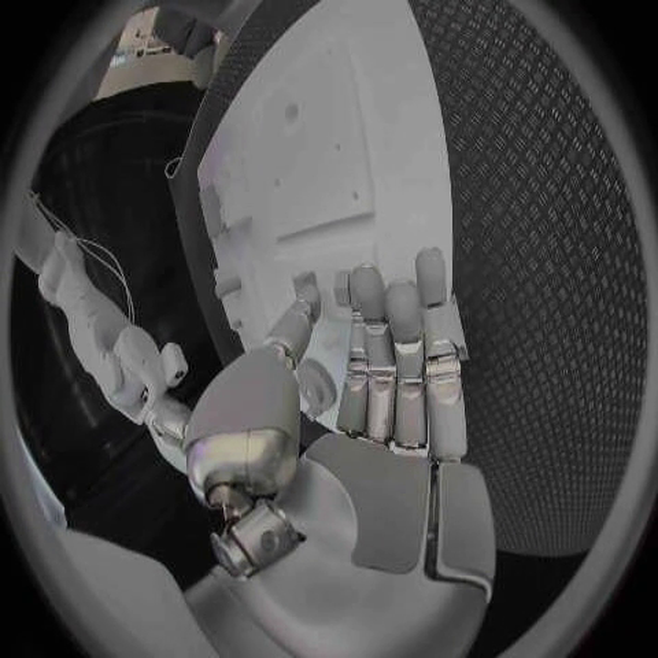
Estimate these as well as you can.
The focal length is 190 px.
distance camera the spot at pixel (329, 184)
124 mm
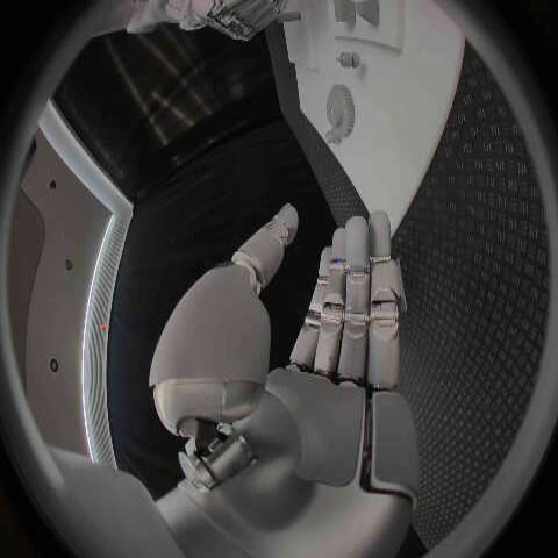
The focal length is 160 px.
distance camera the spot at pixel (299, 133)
413 mm
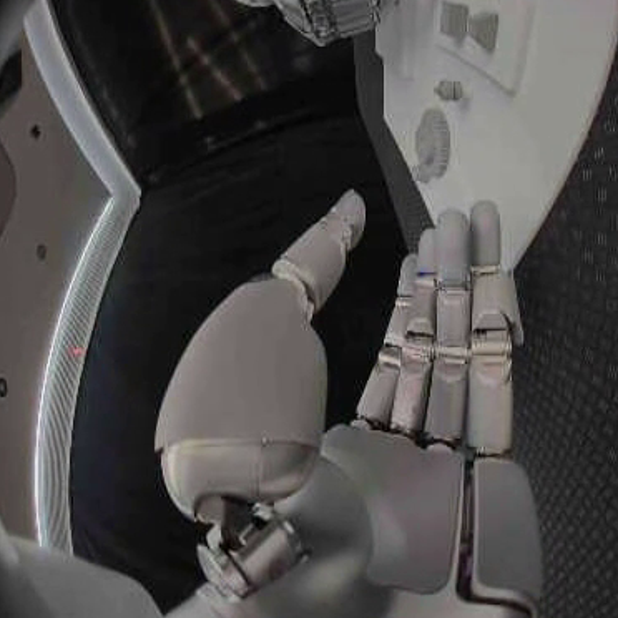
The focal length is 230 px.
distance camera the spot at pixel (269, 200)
1122 mm
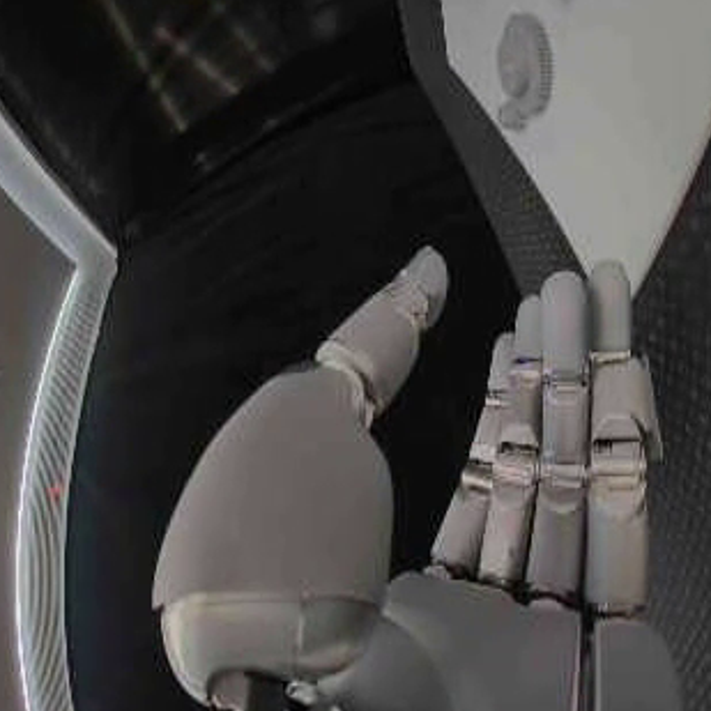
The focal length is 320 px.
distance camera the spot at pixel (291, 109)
1298 mm
